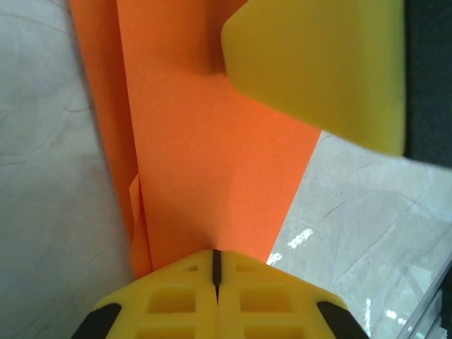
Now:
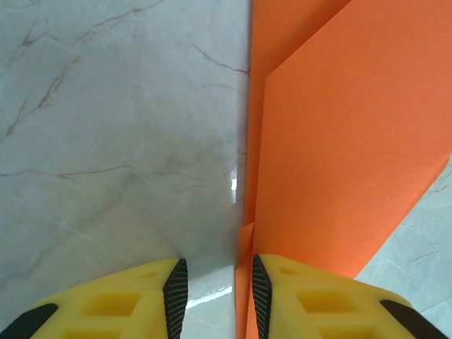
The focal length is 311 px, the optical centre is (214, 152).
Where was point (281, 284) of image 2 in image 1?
on the gripper
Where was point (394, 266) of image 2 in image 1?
[309, 226]
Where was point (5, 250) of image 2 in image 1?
out of view
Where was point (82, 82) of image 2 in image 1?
out of view
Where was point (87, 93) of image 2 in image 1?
out of view
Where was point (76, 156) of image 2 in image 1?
out of view
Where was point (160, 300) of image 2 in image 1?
on the gripper
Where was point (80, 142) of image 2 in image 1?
out of view
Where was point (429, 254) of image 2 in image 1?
[339, 205]
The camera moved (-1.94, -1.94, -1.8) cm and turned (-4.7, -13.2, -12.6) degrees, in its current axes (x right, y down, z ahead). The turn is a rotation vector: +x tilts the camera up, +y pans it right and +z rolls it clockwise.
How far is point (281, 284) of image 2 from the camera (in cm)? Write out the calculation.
Same point in image 1: it moves with the camera, so can't triangulate
Estimated depth ~ 6.9 cm
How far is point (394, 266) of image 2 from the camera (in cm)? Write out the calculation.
Same point in image 1: (309, 226)
Lens distortion: small
Without the rotation = (309, 226) rotated by (4.7, 13.2, 12.6) degrees = (373, 234)
Parallax in y = 234 - 266 = -32 px
Pixels from centre = 234 - 152 = 82 px
Depth = (focal length * move down - pixels from centre * move ahead) / parallax = (311 * (-1.94) - 82 * (-1.8)) / (-32) = (-603.34 - (-147.6)) / (-32) = -455.74 / (-32) = 14.2 cm
